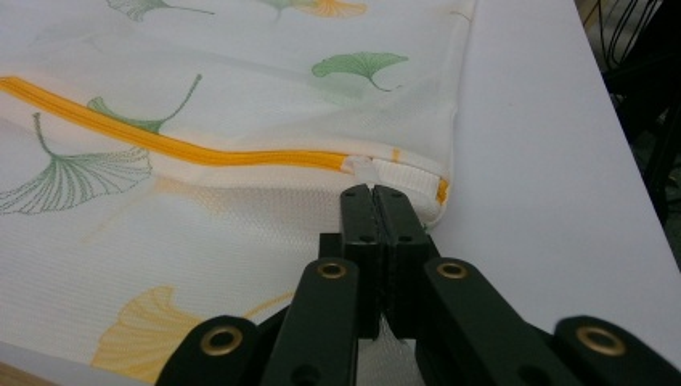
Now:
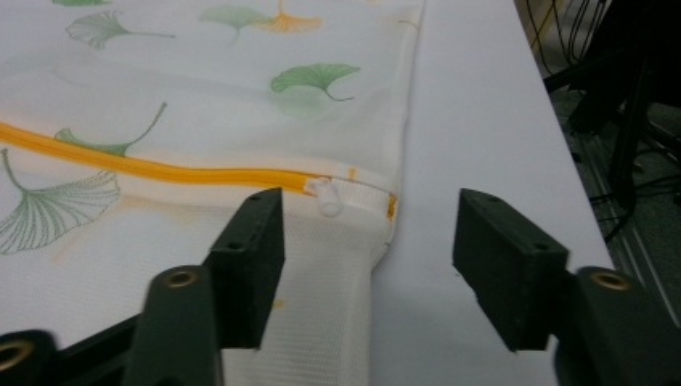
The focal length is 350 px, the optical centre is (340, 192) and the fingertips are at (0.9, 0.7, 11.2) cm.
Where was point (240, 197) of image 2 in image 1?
[276, 178]
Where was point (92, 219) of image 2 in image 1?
[121, 190]
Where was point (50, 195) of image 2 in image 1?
[80, 161]
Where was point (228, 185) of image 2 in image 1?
[264, 166]
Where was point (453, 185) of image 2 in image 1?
[510, 186]
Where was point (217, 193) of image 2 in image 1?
[252, 174]
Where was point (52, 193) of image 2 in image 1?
[82, 160]
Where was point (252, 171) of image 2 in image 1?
[290, 153]
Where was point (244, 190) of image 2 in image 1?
[281, 170]
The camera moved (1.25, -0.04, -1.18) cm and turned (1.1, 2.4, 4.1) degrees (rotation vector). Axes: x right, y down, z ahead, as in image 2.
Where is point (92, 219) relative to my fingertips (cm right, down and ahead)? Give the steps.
Match in image 1: (121, 190)
Lens distortion: small
With the camera's turn undone = (121, 190) rotated by (-1.1, -2.4, -4.1) degrees = (101, 213)
Shift in x = 101 - 92 = 9 px, too small to triangulate
Depth by eye ≈ 13.8 cm
Right of the camera = (x - centre x) × depth / focal length = (92 - 340) × 13.8 / 350 = -9.8 cm
Down from the camera = (y - centre y) × depth / focal length = (219 - 192) × 13.8 / 350 = 1.1 cm
From the fingertips = (right, down, depth) - fingertips = (-9.8, 1.1, 13.8) - (0.9, 0.7, 11.2) = (-10.7, 0.4, 2.6) cm
Between the fingers? no
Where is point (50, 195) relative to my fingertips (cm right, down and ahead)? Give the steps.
Match in image 1: (80, 161)
Lens distortion: small
With the camera's turn undone = (80, 161) rotated by (-1.1, -2.4, -4.1) degrees = (55, 187)
Shift in y = 187 - 195 = -8 px, too small to triangulate
Depth by eye ≈ 14.4 cm
Right of the camera = (x - centre x) × depth / focal length = (50 - 340) × 14.4 / 350 = -11.9 cm
Down from the camera = (y - centre y) × depth / focal length = (195 - 192) × 14.4 / 350 = 0.1 cm
From the fingertips = (right, down, depth) - fingertips = (-11.9, 0.1, 14.4) - (0.9, 0.7, 11.2) = (-12.8, -0.6, 3.2) cm
Between the fingers? no
